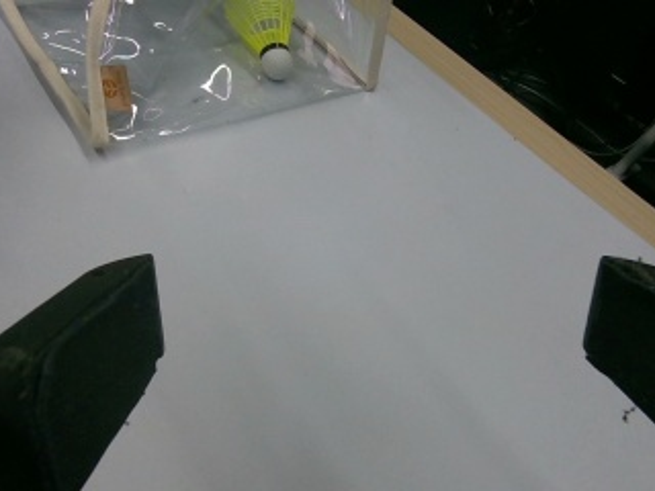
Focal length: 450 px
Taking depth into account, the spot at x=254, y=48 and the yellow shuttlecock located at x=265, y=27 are 1.9 cm apart.
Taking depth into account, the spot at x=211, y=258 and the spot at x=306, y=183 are 9.4 cm apart.
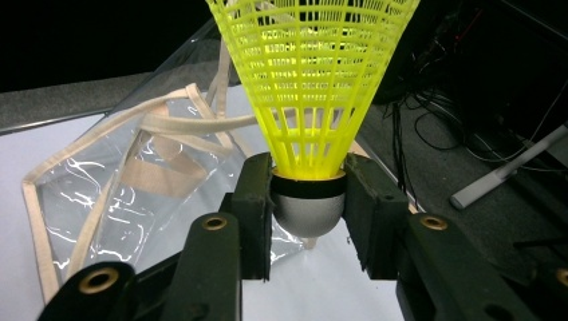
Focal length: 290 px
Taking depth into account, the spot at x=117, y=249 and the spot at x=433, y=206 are 129.5 cm apart.
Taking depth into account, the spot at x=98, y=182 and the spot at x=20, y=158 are 11.2 cm apart.
